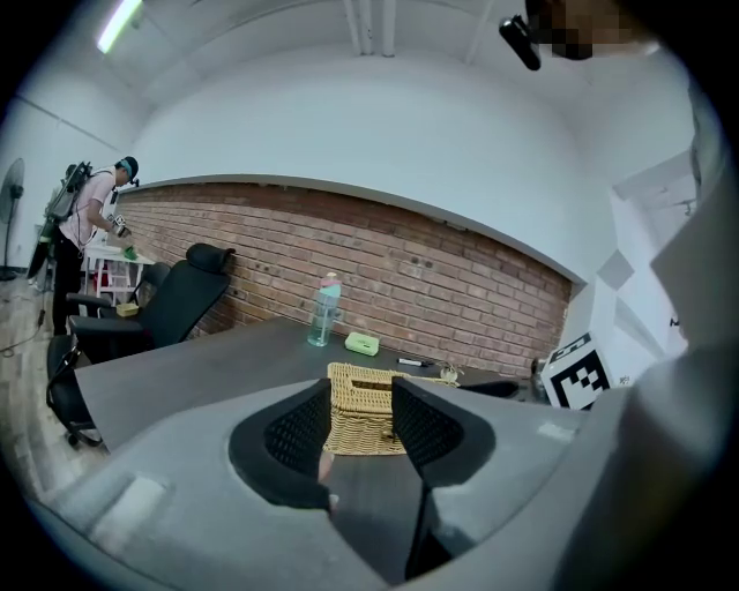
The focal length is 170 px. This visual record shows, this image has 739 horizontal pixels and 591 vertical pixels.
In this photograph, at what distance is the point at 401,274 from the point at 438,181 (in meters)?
0.471

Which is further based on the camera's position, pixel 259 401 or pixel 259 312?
pixel 259 312

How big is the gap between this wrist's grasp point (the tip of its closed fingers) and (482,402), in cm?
6.3

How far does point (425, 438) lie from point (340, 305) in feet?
2.589

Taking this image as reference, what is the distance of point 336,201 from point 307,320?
637 millimetres

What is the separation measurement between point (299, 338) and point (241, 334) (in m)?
0.211

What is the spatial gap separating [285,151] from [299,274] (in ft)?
2.189

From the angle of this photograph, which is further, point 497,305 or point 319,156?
point 497,305

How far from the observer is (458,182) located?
680 mm

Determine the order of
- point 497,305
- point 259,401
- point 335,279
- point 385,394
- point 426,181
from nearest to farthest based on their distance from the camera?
point 259,401 → point 385,394 → point 335,279 → point 426,181 → point 497,305

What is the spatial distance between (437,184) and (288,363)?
90.8 centimetres

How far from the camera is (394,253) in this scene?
0.834 metres

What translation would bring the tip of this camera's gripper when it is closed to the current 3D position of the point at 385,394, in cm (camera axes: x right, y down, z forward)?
(1.9, 11.1, 15.0)

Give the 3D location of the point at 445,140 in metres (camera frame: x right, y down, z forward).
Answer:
(0.390, -0.786, 0.674)

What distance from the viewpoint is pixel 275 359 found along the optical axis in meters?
0.428

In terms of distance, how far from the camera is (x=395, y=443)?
0.229 metres

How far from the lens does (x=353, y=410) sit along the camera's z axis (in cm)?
20.7

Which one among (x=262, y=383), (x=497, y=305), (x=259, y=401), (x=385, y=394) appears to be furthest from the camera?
(x=497, y=305)

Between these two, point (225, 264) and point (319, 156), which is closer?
point (319, 156)

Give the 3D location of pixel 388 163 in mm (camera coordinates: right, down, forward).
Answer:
(91, -606, 693)

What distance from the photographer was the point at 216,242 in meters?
0.876

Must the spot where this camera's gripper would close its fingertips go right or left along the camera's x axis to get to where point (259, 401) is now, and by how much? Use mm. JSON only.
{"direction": "left", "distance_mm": 63}

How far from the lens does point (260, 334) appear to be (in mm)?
548

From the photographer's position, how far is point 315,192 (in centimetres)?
84.5

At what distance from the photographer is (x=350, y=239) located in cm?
84.2

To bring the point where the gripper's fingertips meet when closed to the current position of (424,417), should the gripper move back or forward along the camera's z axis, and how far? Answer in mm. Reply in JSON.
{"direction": "back", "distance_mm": 31}

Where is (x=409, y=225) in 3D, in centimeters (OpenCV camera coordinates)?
(20.4, -34.3, 82.9)
